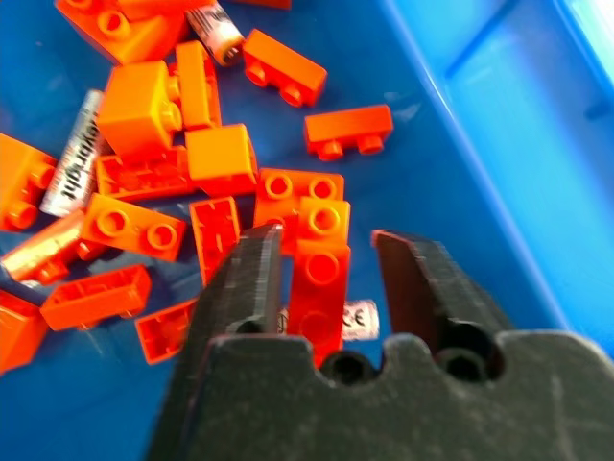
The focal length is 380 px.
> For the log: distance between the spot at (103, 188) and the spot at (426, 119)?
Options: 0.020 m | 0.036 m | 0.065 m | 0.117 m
0.117 m
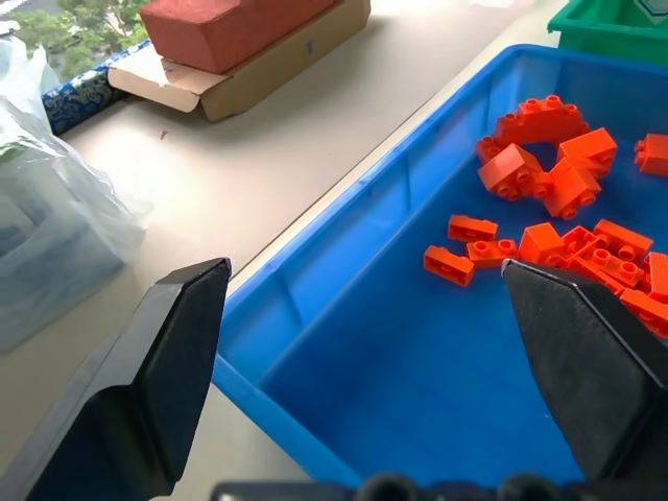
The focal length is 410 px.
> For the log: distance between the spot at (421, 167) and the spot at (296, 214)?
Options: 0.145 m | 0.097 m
0.097 m
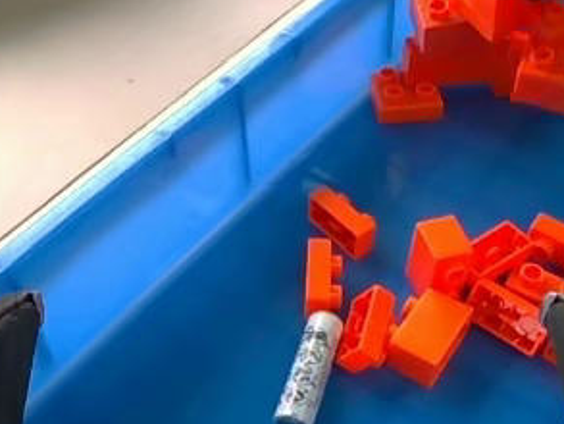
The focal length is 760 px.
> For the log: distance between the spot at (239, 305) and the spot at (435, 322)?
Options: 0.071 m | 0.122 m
0.071 m
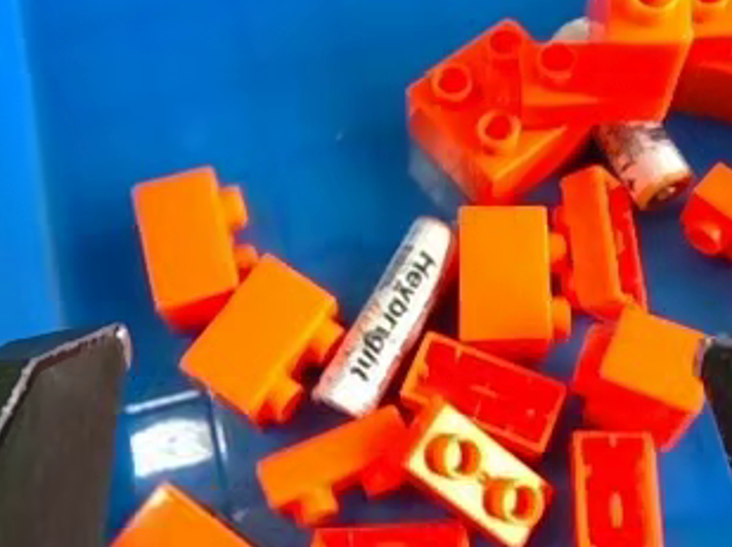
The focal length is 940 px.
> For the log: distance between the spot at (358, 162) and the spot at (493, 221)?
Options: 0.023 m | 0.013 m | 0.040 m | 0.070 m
0.040 m
